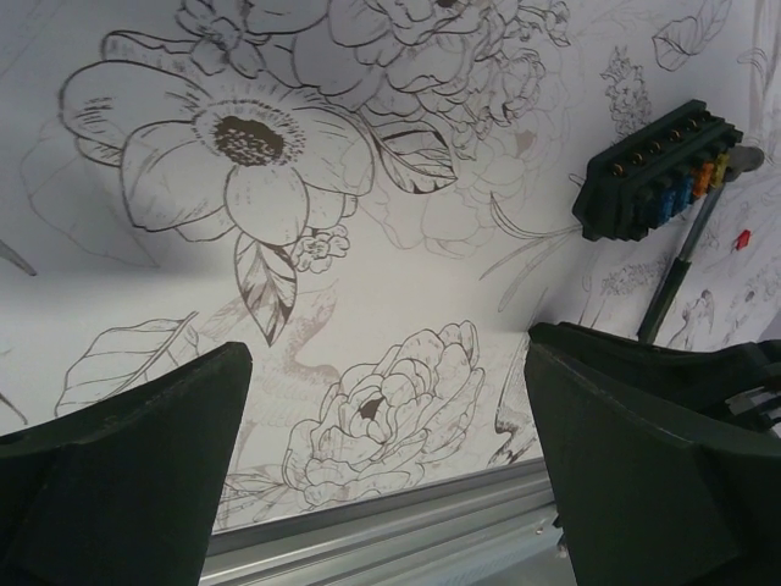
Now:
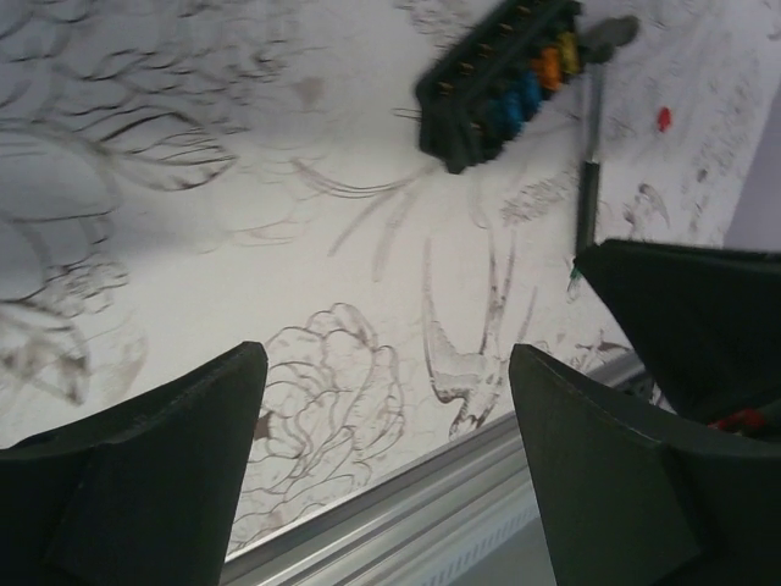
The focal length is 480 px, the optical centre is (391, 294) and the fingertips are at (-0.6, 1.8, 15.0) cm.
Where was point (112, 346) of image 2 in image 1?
[312, 304]
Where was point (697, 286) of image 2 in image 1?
out of view
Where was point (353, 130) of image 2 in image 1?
[537, 181]
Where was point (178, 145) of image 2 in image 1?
[427, 158]
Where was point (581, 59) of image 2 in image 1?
[724, 177]
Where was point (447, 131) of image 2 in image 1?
[603, 204]
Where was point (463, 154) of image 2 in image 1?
[608, 227]
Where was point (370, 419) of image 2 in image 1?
[443, 428]
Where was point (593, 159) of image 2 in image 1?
[688, 259]
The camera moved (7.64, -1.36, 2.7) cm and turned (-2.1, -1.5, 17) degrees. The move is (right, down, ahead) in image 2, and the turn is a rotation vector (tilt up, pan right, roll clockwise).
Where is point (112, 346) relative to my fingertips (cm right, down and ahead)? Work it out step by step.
In image 1: (312, 304)
Lens distortion: small
With the camera's turn undone = (312, 304) rotated by (2.1, 1.5, -17) degrees = (328, 307)
Disparity in x = 328 - 112 = 216 px
Pixels from centre = 328 - 391 = -63 px
Depth = (focal length · move right - pixels from centre · move ahead) / disparity = (480 · 7.64 - (-63) · 2.7) / 216 = (3667.2 - (-170.1)) / 216 = 3837.3 / 216 = 17.8 cm
Right of the camera = (x - centre x) · depth / focal length = (112 - 391) · 17.8 / 480 = -10.3 cm
Down from the camera = (y - centre y) · depth / focal length = (346 - 294) · 17.8 / 480 = 1.9 cm
Offset = (right, down, depth) - fingertips = (-10.3, 1.9, 17.8) - (-0.6, 1.8, 15.0) = (-9.7, 0.1, 2.8) cm
Between the fingers? no
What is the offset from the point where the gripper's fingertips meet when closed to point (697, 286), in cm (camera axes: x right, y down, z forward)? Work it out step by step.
In image 1: out of view, so can't triangulate
Depth ≈ 18.5 cm
Right of the camera = (x - centre x) · depth / focal length = (697 - 391) · 18.5 / 480 = 11.8 cm
Down from the camera = (y - centre y) · depth / focal length = (286 - 294) · 18.5 / 480 = -0.3 cm
Offset = (right, down, depth) - fingertips = (11.8, -0.3, 18.5) - (-0.6, 1.8, 15.0) = (12.4, -2.1, 3.5) cm
Between the fingers? no
